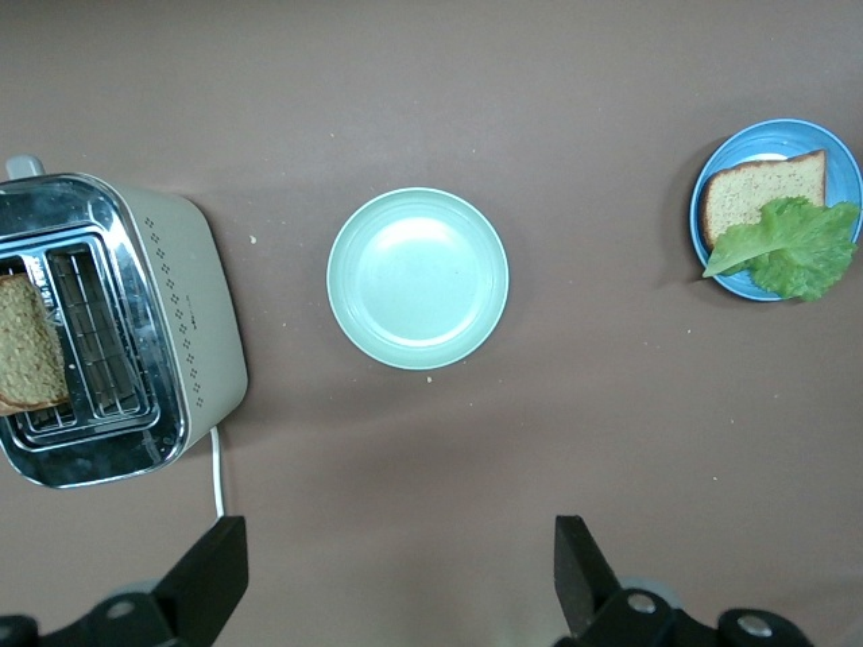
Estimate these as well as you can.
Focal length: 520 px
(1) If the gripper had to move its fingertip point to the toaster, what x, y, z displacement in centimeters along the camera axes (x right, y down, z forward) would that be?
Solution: (-23.3, -11.7, 23.8)
